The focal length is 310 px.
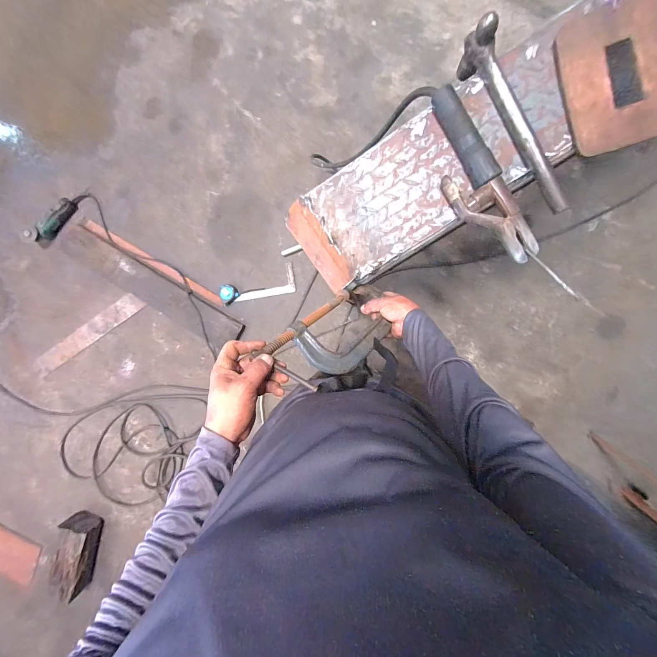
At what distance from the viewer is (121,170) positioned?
145.7cm

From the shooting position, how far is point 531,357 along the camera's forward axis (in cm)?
127.5

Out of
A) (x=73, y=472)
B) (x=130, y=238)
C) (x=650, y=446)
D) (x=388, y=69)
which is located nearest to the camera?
(x=650, y=446)

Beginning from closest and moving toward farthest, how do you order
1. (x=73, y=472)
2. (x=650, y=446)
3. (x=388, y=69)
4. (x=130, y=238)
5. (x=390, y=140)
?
(x=390, y=140) → (x=650, y=446) → (x=388, y=69) → (x=130, y=238) → (x=73, y=472)

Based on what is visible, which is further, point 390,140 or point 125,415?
point 125,415

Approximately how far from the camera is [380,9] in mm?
1305

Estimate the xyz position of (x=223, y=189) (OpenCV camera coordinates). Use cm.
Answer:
(-48.3, -63.8, 141.4)

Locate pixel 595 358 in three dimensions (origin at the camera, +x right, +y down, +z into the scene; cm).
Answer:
(105.5, 11.8, 121.9)

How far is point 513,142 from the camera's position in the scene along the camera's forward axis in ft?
1.73

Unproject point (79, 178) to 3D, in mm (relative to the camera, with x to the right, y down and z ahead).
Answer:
(-1197, -718, 1479)

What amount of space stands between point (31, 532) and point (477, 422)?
2.55 metres

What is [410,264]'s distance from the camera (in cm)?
134.6

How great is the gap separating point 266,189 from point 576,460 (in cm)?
181.0

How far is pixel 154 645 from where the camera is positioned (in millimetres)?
174

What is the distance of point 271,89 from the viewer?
1.31 meters

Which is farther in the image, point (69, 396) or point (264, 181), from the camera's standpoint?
point (69, 396)

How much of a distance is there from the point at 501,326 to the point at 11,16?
8.340 feet

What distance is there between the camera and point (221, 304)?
1439 mm

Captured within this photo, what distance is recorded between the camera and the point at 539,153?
499 mm

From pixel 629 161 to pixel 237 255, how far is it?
1.60m

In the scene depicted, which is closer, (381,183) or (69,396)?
(381,183)

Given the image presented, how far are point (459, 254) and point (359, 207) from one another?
0.88 m

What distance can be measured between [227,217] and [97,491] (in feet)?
5.33
